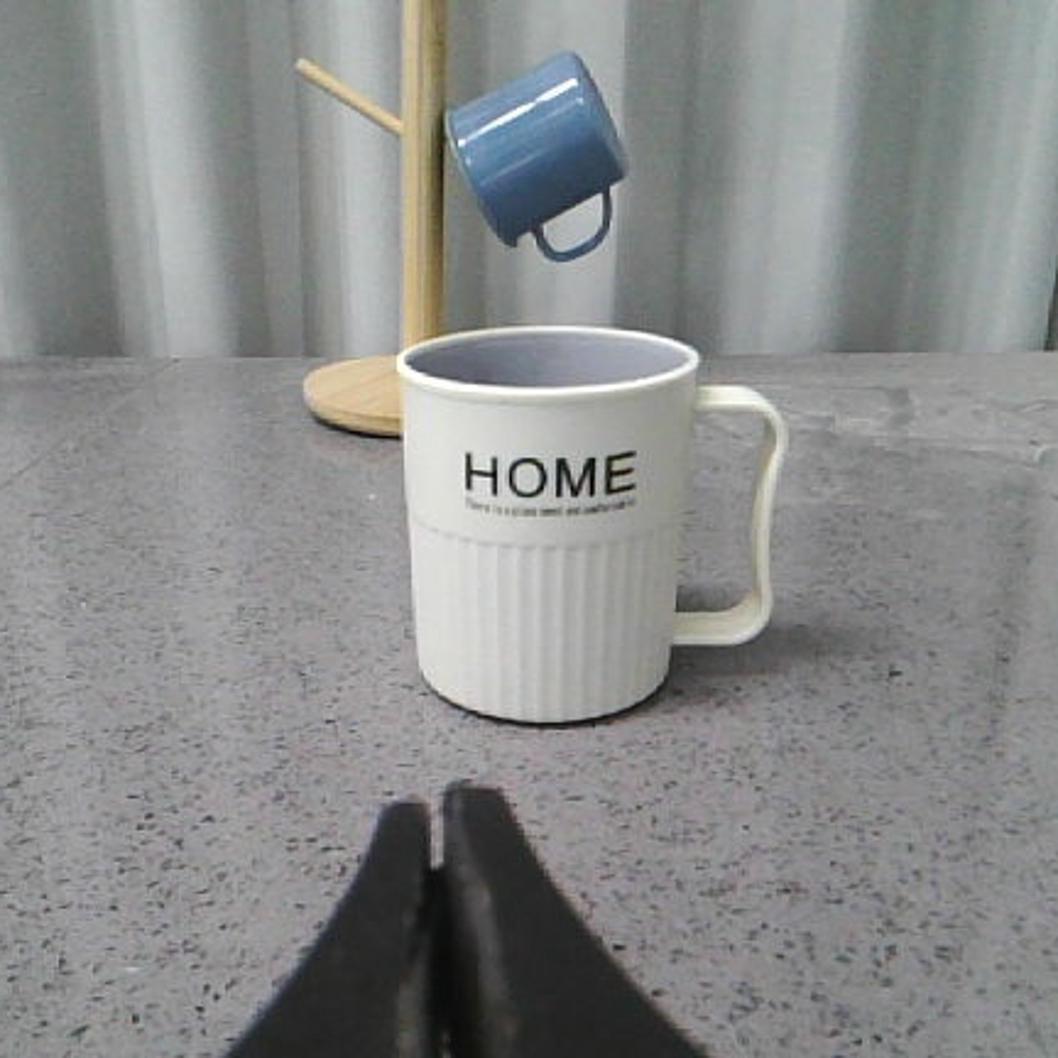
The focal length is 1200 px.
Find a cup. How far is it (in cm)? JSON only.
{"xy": [549, 434], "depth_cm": 30.0}
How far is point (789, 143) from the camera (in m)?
0.737
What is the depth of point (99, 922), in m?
0.263
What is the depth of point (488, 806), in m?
0.110
